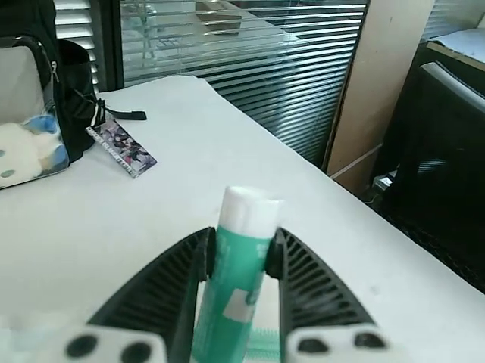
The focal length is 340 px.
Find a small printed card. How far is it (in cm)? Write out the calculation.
Position in the image: (121, 147)
Opposite edges: (101, 124), (145, 170)
Size in the image = sqrt((145 - 101)**2 + (170 - 124)**2) = 64 px
True size ~ 9.5 cm
Depth = focal length * true size / size in the image = 340 * 9.5 / 64 = 50.5 cm
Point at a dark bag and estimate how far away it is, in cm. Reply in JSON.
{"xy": [75, 82], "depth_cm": 45.0}
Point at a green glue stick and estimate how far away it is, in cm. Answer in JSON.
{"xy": [231, 295], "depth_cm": 13.4}
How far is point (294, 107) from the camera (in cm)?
116.3
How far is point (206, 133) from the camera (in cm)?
60.9
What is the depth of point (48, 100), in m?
0.415
